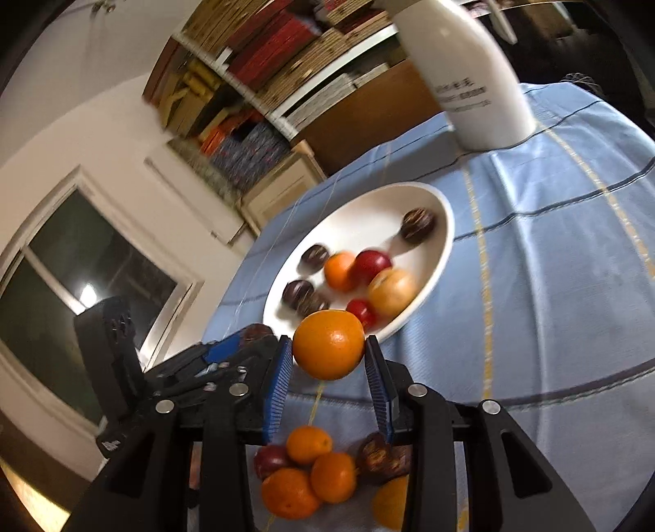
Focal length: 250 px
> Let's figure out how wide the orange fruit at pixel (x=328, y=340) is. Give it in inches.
about 1.3 inches
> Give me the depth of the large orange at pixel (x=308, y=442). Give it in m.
about 0.163 metres
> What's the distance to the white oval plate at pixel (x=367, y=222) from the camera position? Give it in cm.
about 35.2 centimetres
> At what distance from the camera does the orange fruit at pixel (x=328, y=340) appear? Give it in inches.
about 4.3 inches
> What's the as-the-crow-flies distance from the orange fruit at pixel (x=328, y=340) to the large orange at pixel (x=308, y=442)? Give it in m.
about 0.112 metres
